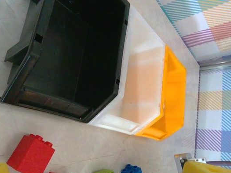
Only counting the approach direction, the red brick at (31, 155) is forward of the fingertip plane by 7.9 centimeters.
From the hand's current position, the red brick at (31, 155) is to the left.
